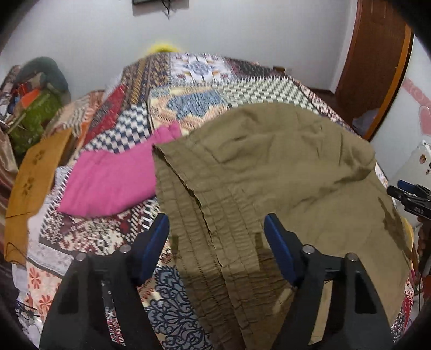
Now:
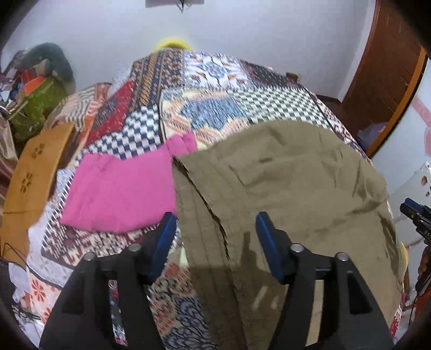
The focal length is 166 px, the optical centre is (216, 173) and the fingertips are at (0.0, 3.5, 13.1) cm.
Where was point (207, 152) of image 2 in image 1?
[185, 137]
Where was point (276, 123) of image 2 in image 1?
[253, 105]
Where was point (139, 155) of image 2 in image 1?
[130, 147]
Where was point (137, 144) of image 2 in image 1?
[129, 138]
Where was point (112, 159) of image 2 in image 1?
[106, 154]
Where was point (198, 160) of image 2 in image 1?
[175, 146]
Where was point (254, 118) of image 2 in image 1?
[234, 104]
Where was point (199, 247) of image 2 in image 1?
[178, 222]
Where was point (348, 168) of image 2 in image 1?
[330, 139]
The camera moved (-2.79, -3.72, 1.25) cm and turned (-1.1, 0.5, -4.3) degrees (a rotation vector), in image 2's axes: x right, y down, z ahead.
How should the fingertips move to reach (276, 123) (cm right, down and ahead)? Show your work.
Match in image 1: (253, 105)
Lens distortion: small
With the camera's turn undone = (253, 105) rotated by (1.1, -0.5, 4.3) degrees = (257, 104)
Shift in x = 257 - 276 = -19 px
Pixels from centre = 257 - 216 = 41 px
Depth = (focal length × move right - pixels from centre × move ahead) / shift = (166 × (-2.79) - 41 × 1.25) / (-19) = (-463.14 - 51.25) / (-19) = -514.39 / (-19) = 27.1 cm
Right of the camera ≈ 10.6 cm
Down from the camera ≈ -8.9 cm
From the fingertips = (right, down, depth) - fingertips = (10.6, -8.9, 27.1) - (0.0, 3.5, 13.1) = (10.6, -12.4, 14.0) cm
Between the fingers? no
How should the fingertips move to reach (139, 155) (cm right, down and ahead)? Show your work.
Match in image 1: (130, 147)
Lens distortion: too large to triangulate
Estimated depth ≈ 30.9 cm
Right of the camera ≈ -15.6 cm
Down from the camera ≈ -3.7 cm
From the fingertips = (right, down, depth) - fingertips = (-15.6, -3.7, 30.9) - (0.0, 3.5, 13.1) = (-15.6, -7.2, 17.8) cm
Between the fingers? no
